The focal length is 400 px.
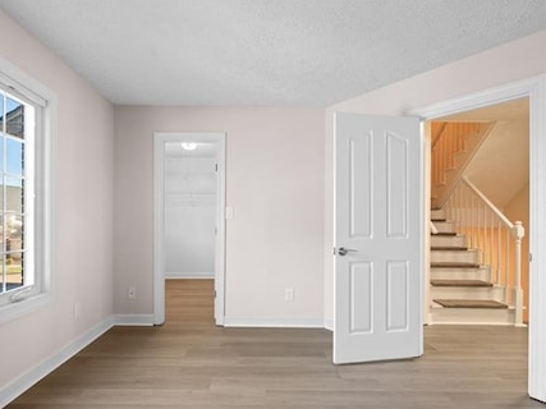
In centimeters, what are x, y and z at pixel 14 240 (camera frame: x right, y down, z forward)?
(-179, 25, 270)

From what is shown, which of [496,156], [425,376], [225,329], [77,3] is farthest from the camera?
[496,156]

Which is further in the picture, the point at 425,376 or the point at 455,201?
the point at 455,201

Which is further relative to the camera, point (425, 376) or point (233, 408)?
point (425, 376)

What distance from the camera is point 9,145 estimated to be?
2.64 meters

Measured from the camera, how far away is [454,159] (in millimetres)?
6074

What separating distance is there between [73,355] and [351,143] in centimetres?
289

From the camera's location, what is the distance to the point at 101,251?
157 inches

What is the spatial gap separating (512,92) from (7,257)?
3605mm

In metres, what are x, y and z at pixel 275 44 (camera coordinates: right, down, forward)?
(0.01, -1.12, 2.87)

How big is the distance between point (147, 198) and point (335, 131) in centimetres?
222

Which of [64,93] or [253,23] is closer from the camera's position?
[253,23]

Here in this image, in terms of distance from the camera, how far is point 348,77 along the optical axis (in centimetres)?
358

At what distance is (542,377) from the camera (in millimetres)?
2656

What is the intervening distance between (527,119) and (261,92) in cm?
336

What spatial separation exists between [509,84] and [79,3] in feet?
9.27

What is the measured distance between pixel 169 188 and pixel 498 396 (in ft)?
21.5

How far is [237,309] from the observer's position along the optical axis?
14.3 feet

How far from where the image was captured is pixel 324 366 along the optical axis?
10.4ft

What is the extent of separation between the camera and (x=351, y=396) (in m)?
2.61

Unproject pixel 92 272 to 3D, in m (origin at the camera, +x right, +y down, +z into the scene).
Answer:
(-1.73, 0.66, 3.76)

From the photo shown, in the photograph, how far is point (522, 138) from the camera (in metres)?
5.55

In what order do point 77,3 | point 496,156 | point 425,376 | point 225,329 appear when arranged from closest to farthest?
point 77,3 < point 425,376 < point 225,329 < point 496,156
